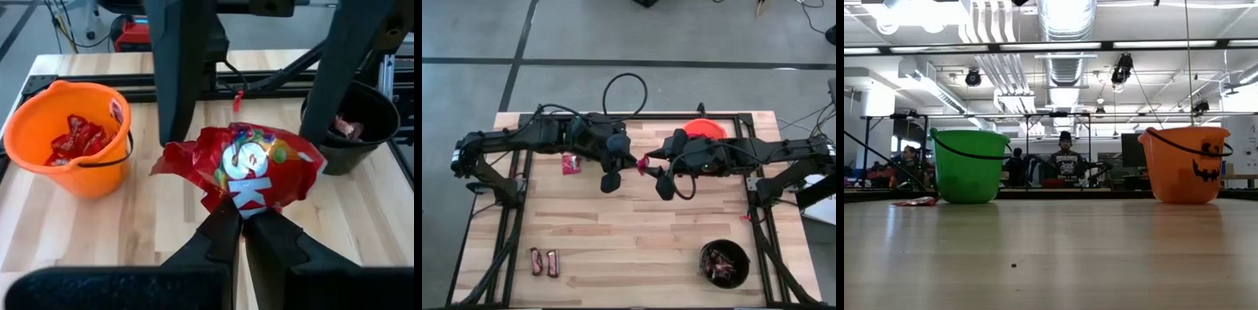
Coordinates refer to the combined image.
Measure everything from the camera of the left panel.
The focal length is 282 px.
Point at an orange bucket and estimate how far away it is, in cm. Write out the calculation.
Location: (67, 138)
Endpoints: (22, 105), (126, 158)
Size in pixels = sqrt((126 - 22)**2 + (158 - 105)**2) = 117 px
Actual size ~ 17.2 cm
Depth = focal length * actual size / size in pixels = 282 * 17.2 / 117 = 41.5 cm
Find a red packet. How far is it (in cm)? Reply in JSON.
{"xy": [250, 170], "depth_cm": 8.8}
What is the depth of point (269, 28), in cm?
240.1
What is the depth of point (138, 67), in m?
0.672
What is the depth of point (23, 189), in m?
0.475
